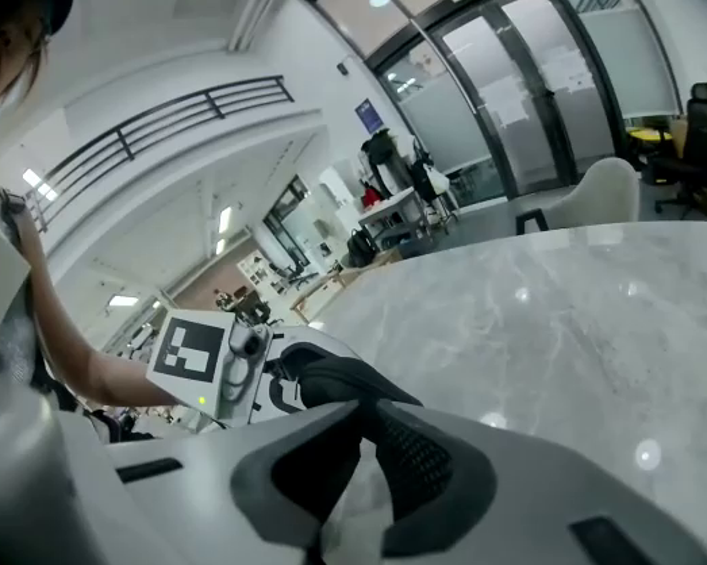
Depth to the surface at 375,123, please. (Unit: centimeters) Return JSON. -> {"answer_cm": 245.6}
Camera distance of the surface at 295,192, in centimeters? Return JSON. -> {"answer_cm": 453.6}
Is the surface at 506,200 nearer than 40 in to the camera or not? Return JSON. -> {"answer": false}
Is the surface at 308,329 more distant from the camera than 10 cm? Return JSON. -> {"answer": true}
